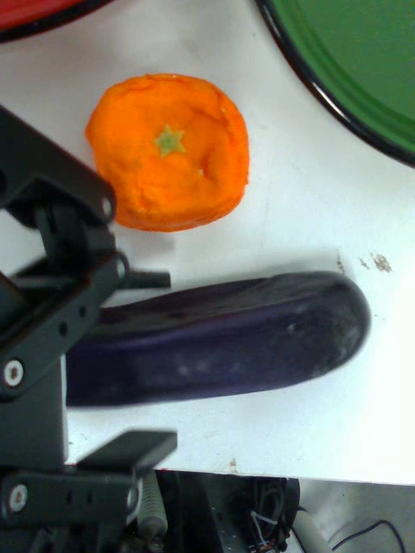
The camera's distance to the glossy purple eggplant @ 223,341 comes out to 7 inches.
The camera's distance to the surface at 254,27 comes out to 9 inches.
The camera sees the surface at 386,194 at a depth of 9 inches.
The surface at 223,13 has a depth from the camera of 8 inches.
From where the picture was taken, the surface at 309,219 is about 9 inches away.
